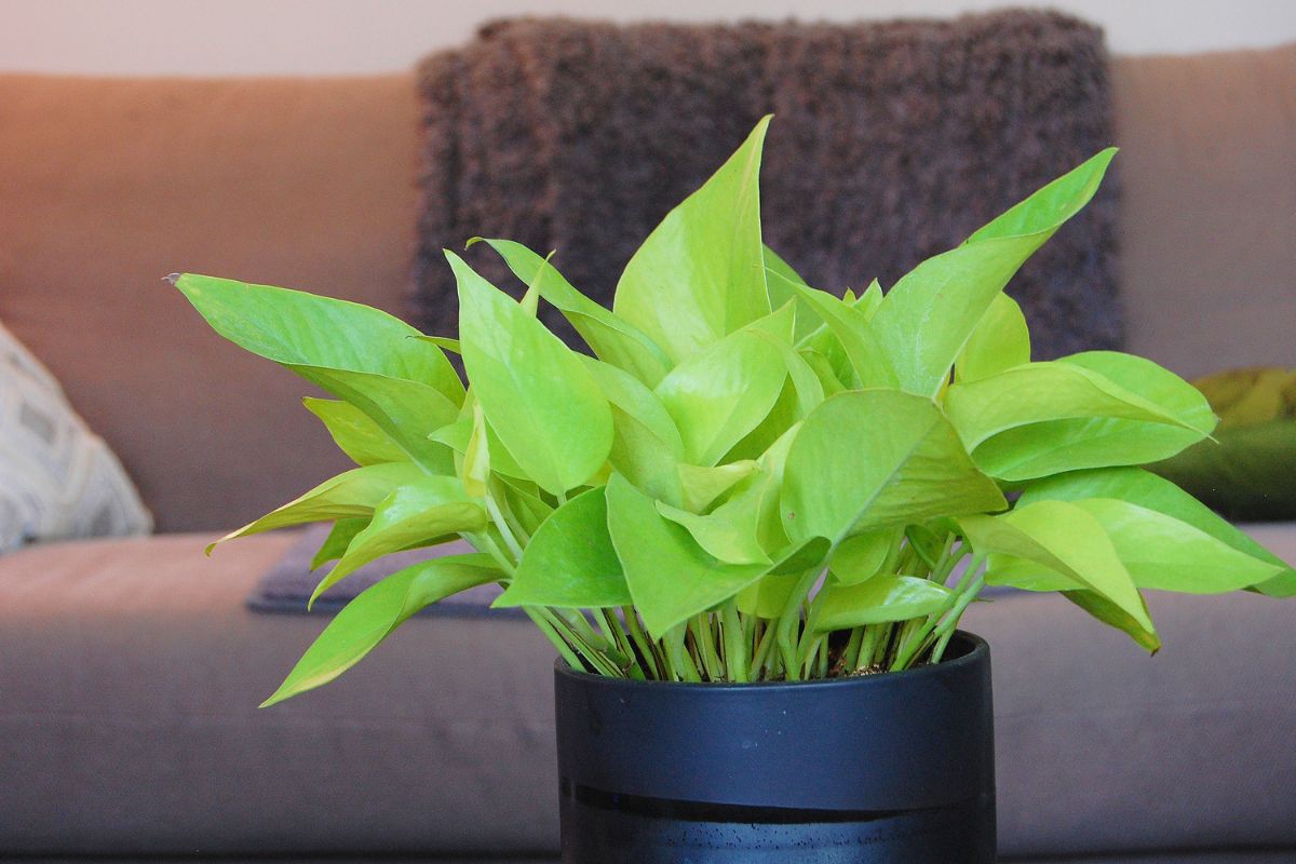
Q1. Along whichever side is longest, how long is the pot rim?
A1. ~13.9 centimetres

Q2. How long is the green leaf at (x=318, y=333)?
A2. ~10.0 centimetres

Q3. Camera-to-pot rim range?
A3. ~58.8 centimetres

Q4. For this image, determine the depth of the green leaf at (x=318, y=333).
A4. ~64.2 centimetres

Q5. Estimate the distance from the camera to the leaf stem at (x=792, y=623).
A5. ~62.6 centimetres

